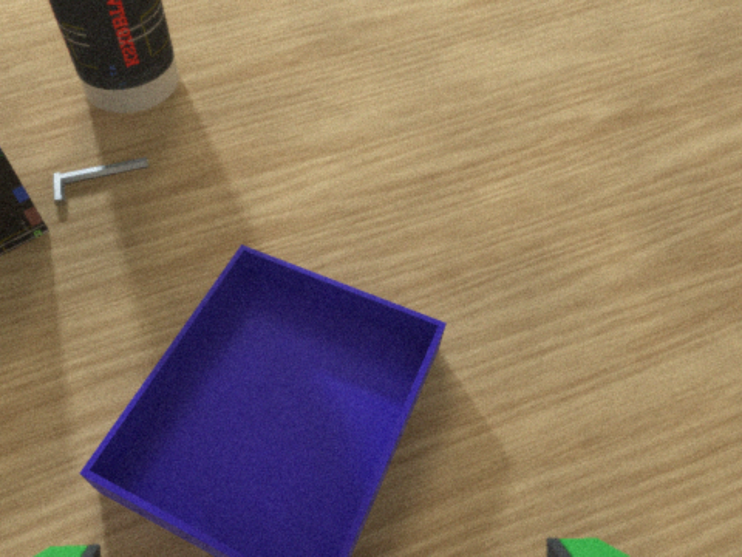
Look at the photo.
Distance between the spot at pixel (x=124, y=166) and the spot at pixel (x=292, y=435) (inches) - 6.5 in
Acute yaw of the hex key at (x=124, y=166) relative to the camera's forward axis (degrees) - 67 degrees
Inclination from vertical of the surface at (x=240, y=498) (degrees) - 90 degrees
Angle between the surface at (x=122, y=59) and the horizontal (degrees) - 90 degrees
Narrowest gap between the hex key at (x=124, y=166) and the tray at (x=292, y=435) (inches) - 3.3 in
